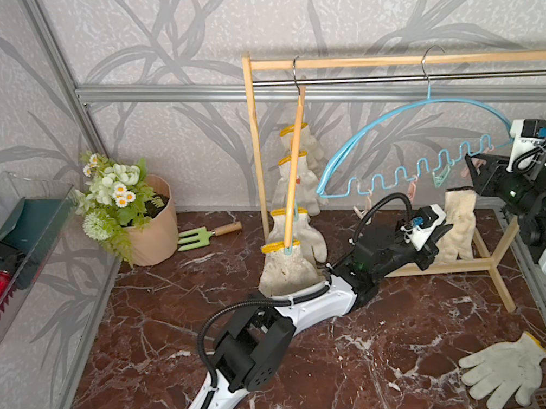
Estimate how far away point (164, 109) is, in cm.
100.8
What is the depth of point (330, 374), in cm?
90.7
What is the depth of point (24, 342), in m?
0.826
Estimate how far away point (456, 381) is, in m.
0.890
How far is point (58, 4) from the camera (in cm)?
82.2
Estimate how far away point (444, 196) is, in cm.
82.5
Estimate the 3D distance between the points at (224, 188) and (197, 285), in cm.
32.3
